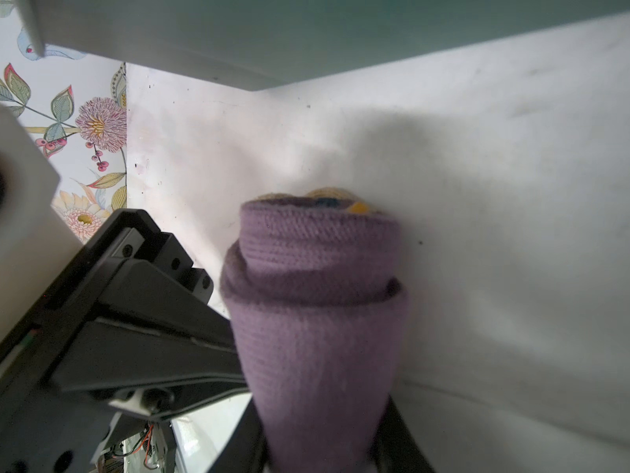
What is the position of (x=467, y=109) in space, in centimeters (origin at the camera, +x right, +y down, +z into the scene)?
(3.7, -2.9, 6.2)

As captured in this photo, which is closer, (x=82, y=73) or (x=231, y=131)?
(x=231, y=131)

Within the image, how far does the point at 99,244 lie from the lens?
0.12 metres

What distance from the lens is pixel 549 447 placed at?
62 mm

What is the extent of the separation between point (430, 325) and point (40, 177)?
11.3 centimetres

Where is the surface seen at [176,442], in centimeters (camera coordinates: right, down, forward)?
(-16.9, 23.4, 33.4)

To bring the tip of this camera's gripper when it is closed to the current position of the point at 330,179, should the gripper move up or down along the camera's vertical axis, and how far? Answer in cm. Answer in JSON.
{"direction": "up", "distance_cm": 6.7}

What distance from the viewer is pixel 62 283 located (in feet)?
0.35

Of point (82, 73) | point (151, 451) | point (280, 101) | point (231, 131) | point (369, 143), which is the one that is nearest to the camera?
point (369, 143)

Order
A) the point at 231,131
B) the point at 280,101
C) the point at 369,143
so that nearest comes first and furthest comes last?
the point at 369,143, the point at 280,101, the point at 231,131

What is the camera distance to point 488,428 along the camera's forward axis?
0.234 feet

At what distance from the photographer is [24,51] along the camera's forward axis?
0.40 meters

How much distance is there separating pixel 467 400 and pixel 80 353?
4.76 inches

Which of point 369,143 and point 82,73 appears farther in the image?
point 82,73

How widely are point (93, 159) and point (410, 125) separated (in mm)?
638

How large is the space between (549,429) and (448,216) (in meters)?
0.05

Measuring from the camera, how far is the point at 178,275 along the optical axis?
0.15 meters

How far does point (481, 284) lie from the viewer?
67mm

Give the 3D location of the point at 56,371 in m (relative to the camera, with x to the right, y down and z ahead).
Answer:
(-0.082, 0.040, 0.086)

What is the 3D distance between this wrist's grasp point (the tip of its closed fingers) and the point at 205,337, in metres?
0.04

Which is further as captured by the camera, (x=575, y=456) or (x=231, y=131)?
(x=231, y=131)

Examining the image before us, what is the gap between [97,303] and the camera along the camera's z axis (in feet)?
0.33

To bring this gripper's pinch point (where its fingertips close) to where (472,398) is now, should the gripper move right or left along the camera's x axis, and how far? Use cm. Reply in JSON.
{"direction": "right", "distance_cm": 4.3}

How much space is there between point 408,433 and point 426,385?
0.02 meters

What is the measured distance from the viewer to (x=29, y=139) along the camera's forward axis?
63mm

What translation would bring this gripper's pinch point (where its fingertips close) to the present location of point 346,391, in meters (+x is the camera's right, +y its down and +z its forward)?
(0.007, -0.015, -0.038)

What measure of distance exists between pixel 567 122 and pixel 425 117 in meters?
0.03
